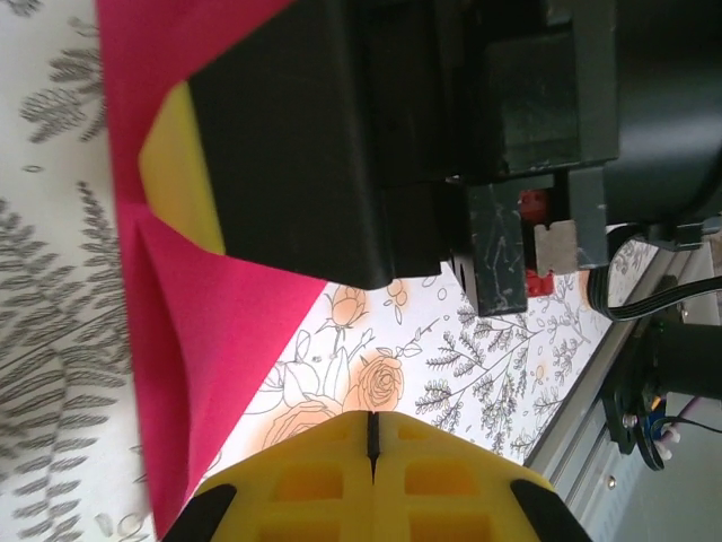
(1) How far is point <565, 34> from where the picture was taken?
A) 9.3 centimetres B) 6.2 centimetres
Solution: B
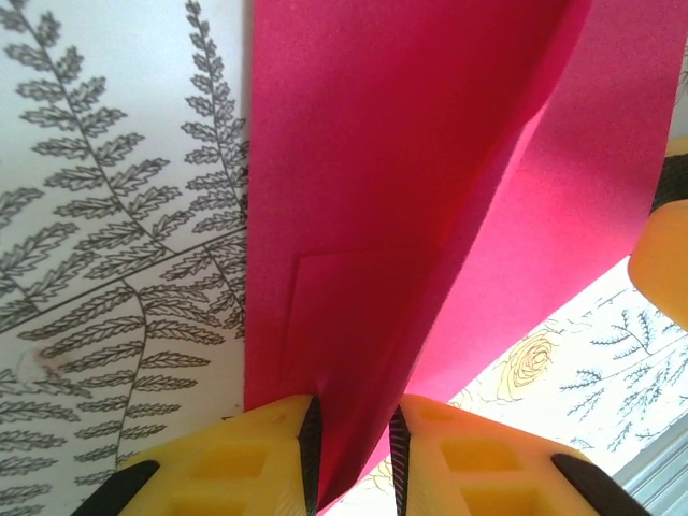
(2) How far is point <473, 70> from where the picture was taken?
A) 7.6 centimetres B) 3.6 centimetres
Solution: A
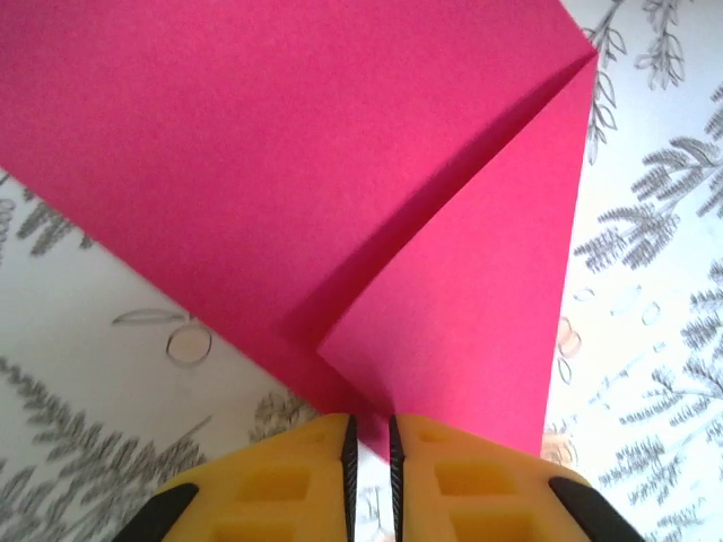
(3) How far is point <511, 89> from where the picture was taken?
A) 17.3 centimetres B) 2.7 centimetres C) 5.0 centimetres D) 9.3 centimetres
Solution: D
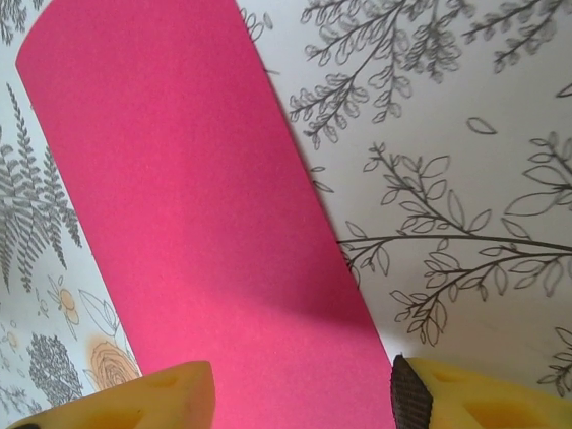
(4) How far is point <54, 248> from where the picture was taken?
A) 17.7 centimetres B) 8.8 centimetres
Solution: A
